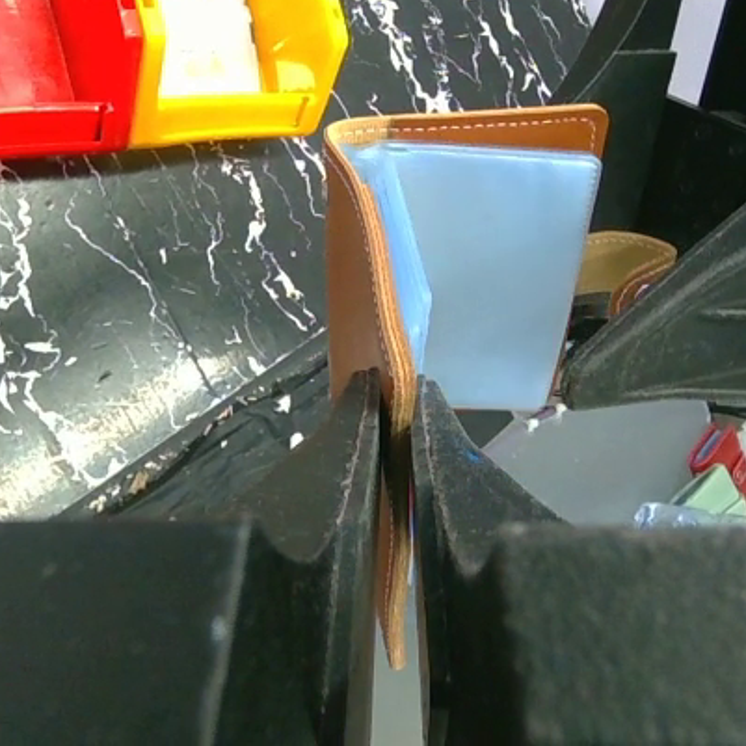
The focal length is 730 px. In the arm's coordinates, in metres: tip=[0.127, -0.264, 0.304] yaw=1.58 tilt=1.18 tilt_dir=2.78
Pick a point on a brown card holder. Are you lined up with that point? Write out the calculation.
Brown card holder: at (367, 337)
Going straight down, the gripper lands at: (17, 406)
Gap right in the image ≈ -0.013 m (as if seen from straight overhead; perspective puts the point's pixel right of the landing spot)
Gap up in the image ≈ 0.010 m
Image right, in the arm's axes = (cos(yaw), sin(yaw)) = (cos(1.58), sin(1.58)) = (-0.009, 1.000)
Image up, in the arm's axes = (-sin(yaw), cos(yaw)) = (-1.000, -0.009)
Move = gap right × image right + gap up × image up = -0.013 × (-0.009, 1.000) + 0.010 × (-1.000, -0.009) = (-0.010, -0.013) m
Goal = tip + move = (0.127, -0.264) + (-0.010, -0.013) = (0.117, -0.277) m
Length of the move = √((-0.010)² + (-0.013)²) = 0.016 m
Lined up (within 0.02 m)? 0.016 < 0.02, so yes
